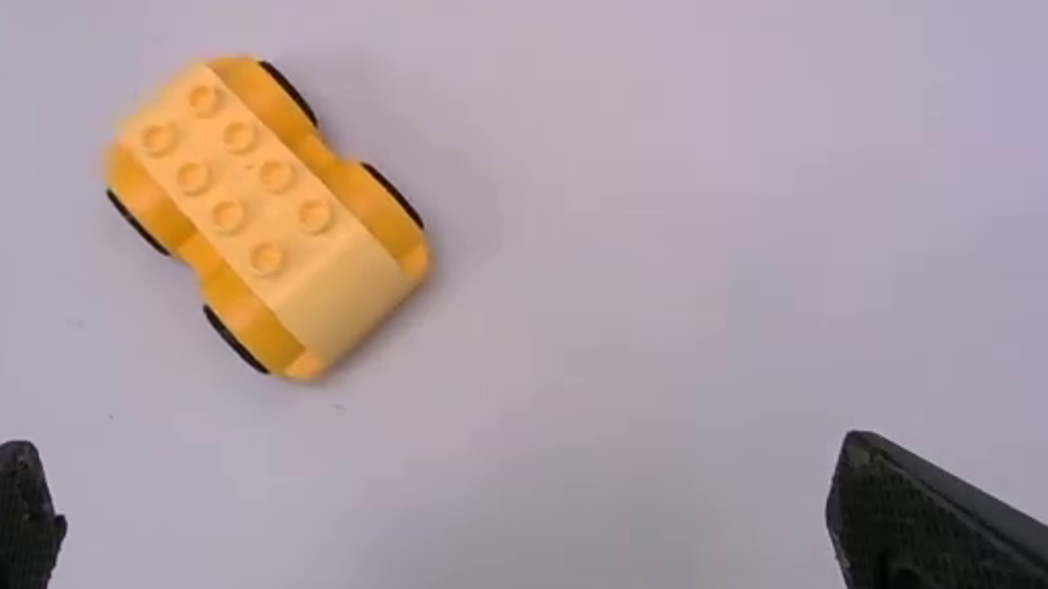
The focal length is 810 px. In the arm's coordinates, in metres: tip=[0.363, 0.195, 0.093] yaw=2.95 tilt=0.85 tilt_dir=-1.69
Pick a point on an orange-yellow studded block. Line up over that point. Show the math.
Orange-yellow studded block: pixel (302, 247)
Going straight down, the gripper lands at: (483, 505)
Offset right in the picture ≈ -0.042 m
Offset up in the picture ≈ 0.061 m
Picture right, in the arm's axes = (cos(yaw), sin(yaw)) = (cos(2.95), sin(2.95)) = (-0.982, 0.190)
Picture up, in the arm's axes = (-sin(yaw), cos(yaw)) = (-0.190, -0.982)
Move = offset right · picture right + offset up · picture up = -0.042 · (-0.982, 0.190) + 0.061 · (-0.190, -0.982) = (0.030, -0.068) m
New position = tip + move = (0.363, 0.195) + (0.030, -0.068) = (0.393, 0.127) m
Length of the move = √(0.030² + (-0.068)²) = 0.074 m
Lined up already (within 0.02 m)? 0.074 ≥ 0.02, so no
